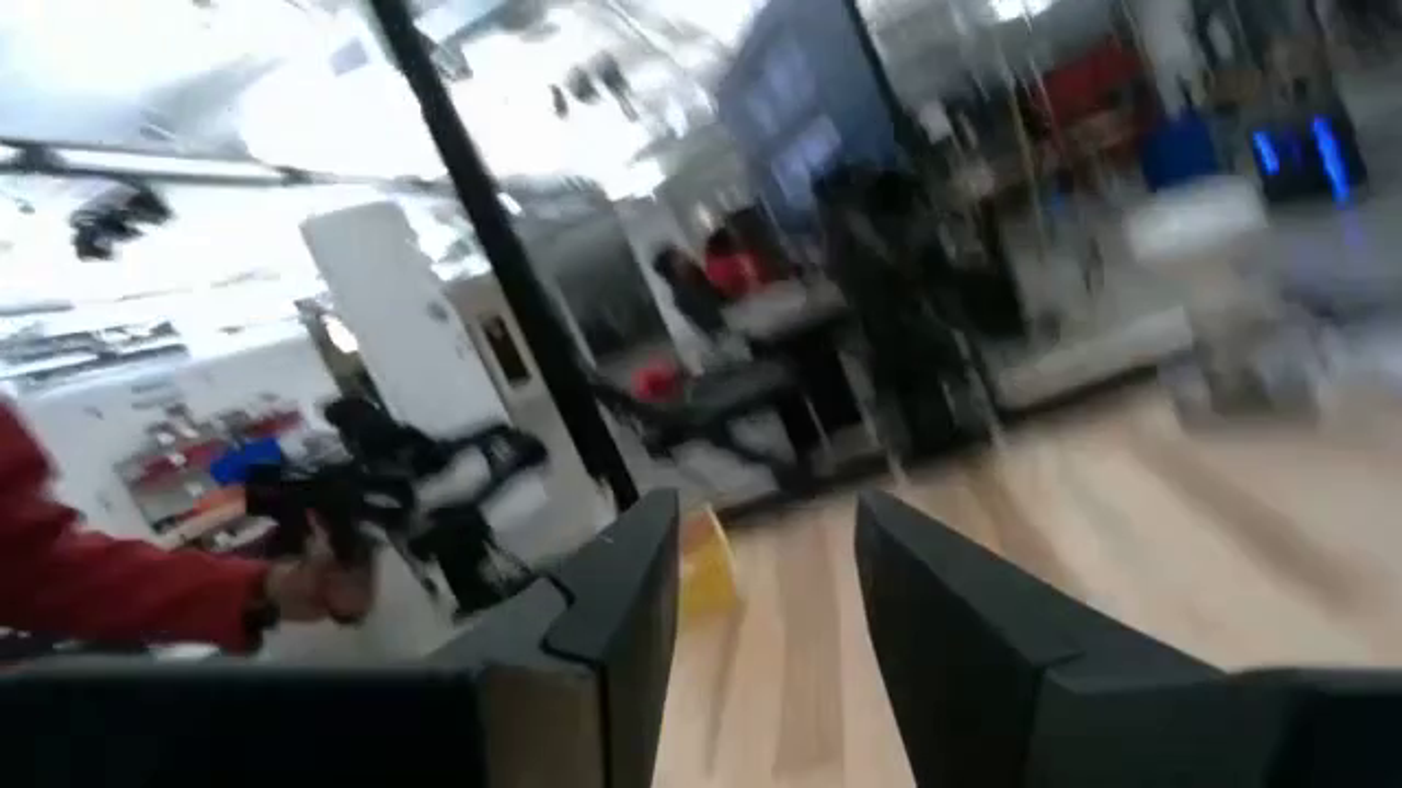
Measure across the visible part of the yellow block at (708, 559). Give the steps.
Real size ≈ 11.3 cm
Edges: (708, 508), (708, 616)
Apparent size = 616 − 508 = 108 px
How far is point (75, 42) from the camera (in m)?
2.971
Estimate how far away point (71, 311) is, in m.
3.881
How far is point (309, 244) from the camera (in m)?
4.105
